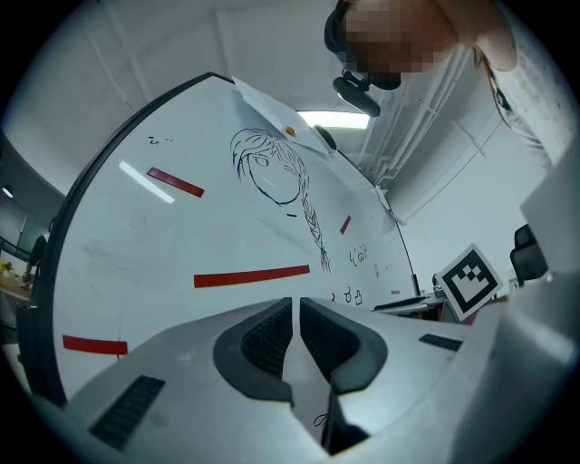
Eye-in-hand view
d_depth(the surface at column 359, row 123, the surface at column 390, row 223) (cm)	66.0
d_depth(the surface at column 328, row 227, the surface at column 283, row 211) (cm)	5.4
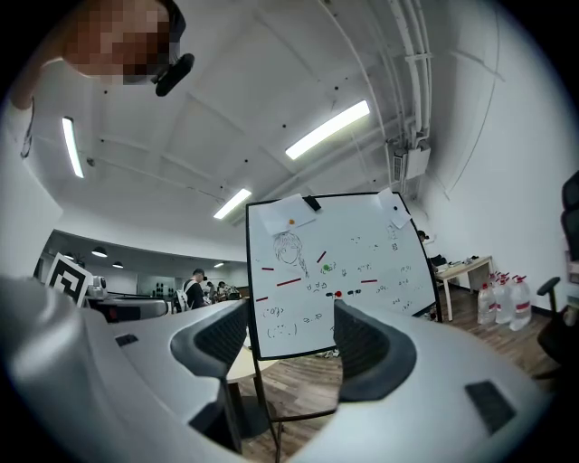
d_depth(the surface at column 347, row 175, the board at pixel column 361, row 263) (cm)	244.7
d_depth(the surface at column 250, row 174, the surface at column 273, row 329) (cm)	240.9
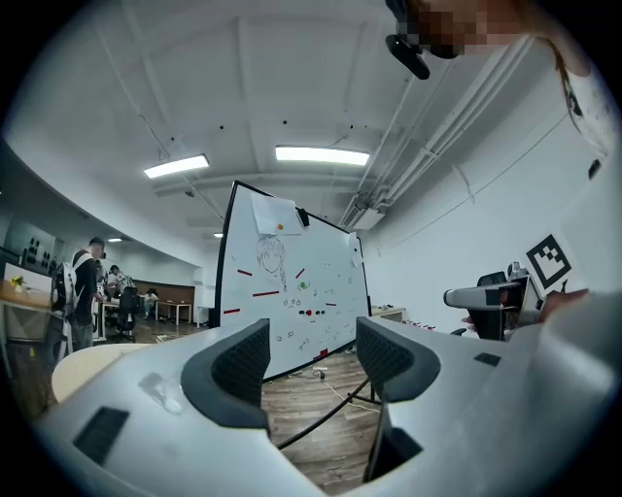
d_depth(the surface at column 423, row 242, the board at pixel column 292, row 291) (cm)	176.0
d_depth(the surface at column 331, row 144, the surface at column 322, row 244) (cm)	128.3
